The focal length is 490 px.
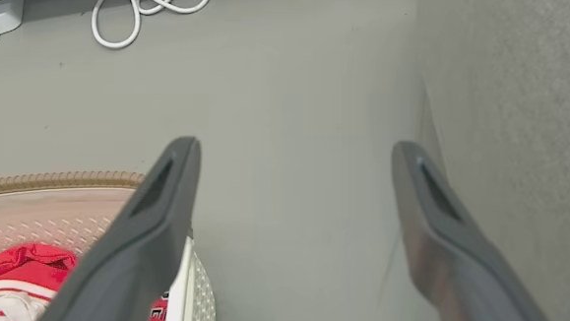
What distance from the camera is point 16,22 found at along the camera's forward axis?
30.66 inches

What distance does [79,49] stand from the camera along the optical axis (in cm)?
72.0

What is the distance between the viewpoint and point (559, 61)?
0.572ft

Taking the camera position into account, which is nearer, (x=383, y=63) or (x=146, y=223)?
(x=146, y=223)

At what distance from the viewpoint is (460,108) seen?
0.29 m

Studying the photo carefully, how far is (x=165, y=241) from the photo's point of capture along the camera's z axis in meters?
0.08

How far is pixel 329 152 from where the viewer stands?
0.54 meters

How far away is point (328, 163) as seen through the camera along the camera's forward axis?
530 millimetres

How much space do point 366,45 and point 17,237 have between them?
0.45 metres

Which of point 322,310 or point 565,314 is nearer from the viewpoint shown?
point 565,314

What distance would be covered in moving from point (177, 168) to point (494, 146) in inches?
7.20

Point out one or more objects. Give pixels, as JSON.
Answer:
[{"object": "coiled white cable", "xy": [147, 0]}]

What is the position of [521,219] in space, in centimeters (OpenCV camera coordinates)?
(10.2, 2.5, 20.5)

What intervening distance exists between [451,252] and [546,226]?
0.13m

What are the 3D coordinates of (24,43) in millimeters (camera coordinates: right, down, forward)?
(-413, -185, 752)

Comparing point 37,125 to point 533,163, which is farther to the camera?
point 37,125

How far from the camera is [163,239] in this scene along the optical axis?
0.08 m

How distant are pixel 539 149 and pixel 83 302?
0.573 ft
